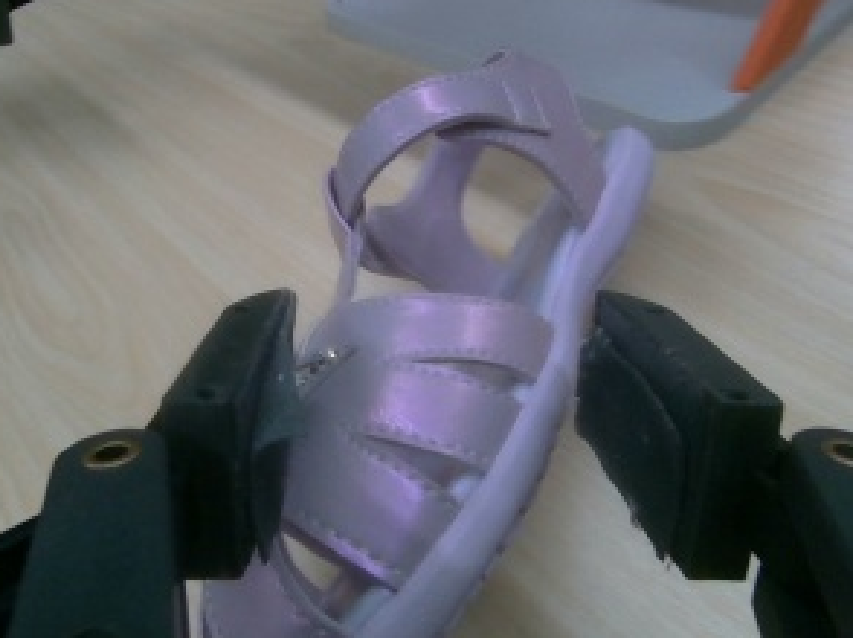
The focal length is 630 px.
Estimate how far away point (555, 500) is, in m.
0.155
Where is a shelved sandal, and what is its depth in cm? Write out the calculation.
Location: (439, 369)
Edge pixels: (316, 329), (562, 418)
Apparent size = √((562 − 316)² + (418 − 329)²) = 262 px
True size ≈ 3.9 cm
Depth = focal length × true size ÷ apparent size = 630 × 3.9 ÷ 262 = 9.4 cm
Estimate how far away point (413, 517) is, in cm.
8.4
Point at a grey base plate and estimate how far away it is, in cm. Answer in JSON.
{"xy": [636, 13], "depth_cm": 28.8}
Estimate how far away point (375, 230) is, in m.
0.152
